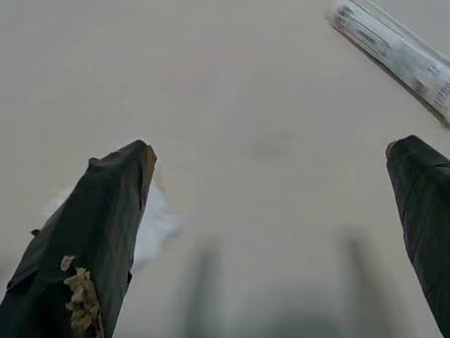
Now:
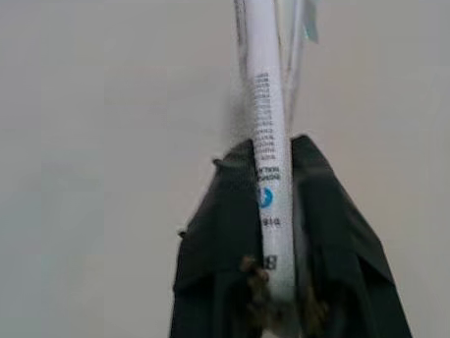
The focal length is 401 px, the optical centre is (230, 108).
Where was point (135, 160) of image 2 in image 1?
[256, 41]
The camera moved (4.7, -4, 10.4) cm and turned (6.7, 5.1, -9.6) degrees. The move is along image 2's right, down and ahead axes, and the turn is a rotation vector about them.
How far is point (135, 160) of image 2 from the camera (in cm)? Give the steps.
Match in image 1: (256, 41)
Lens distortion: small
With the camera's turn undone = (256, 41) rotated by (-6.7, -5.1, 9.6) degrees = (227, 91)
Parallax in x = 227 - 135 = 92 px
Pixels from centre = 227 - 230 = -3 px
Depth = (focal length × move right - pixels from centre × move ahead) / parallax = (401 × 4.7 - (-3) × 10.4) / 92 = (1884.7 - (-31.2)) / 92 = 1915.9 / 92 = 20.8 cm
